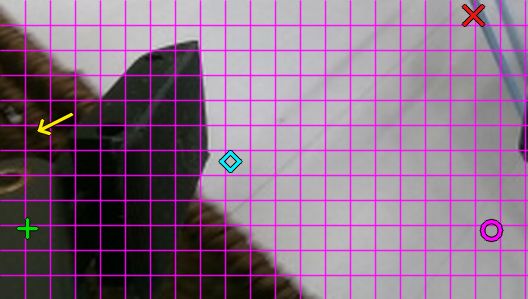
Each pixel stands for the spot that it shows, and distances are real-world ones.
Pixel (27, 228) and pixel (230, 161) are 0.20 m apart.
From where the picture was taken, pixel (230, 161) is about 0.27 m away.
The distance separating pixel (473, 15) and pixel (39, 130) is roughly 0.29 m.
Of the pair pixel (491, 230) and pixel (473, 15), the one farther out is pixel (473, 15).
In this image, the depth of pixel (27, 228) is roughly 0.07 m.
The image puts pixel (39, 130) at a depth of 0.21 m.
